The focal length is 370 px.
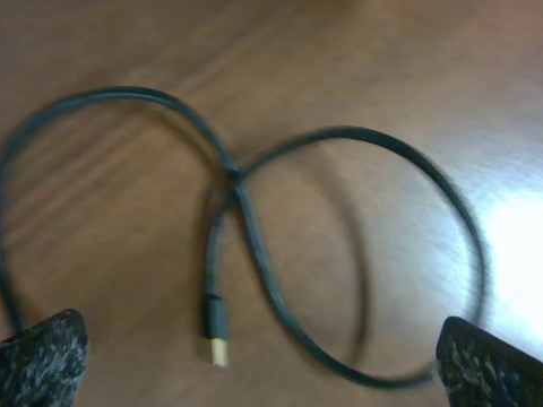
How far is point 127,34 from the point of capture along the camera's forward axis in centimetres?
19.6

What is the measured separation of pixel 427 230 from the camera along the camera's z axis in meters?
0.193

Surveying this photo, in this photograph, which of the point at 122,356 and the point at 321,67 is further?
the point at 321,67

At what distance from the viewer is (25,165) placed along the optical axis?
18.6 cm

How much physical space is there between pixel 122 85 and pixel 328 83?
10.9 centimetres

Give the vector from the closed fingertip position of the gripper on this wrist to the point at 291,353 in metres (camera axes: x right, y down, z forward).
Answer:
(0.011, 0.041, 0.088)

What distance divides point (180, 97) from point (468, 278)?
0.179m

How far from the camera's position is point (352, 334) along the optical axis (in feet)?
0.609

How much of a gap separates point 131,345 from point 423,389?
0.148 m

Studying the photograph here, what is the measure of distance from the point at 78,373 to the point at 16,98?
0.163 metres

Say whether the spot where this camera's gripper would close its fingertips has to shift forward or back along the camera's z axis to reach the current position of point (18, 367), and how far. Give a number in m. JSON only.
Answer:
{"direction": "back", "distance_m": 0.027}

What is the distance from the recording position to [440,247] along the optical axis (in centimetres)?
19.3

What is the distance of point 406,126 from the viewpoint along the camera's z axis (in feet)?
0.651

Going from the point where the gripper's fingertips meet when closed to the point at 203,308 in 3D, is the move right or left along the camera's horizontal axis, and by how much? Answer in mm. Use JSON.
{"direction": "left", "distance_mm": 33}

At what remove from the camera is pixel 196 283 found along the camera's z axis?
0.184 metres

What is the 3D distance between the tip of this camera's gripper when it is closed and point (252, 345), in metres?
0.095

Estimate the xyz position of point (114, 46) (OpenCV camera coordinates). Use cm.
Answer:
(-8.4, -8.4, 19.5)

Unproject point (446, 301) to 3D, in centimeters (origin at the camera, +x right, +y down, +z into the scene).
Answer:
(9.1, 5.1, 19.0)

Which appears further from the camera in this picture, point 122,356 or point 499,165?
point 499,165

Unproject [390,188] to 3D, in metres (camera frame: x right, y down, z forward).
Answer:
(0.063, -0.008, 0.194)

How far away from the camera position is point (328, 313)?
0.186m

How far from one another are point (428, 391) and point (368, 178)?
11.3 centimetres

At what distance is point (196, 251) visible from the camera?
0.186 meters

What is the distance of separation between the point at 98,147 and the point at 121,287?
7.3 centimetres
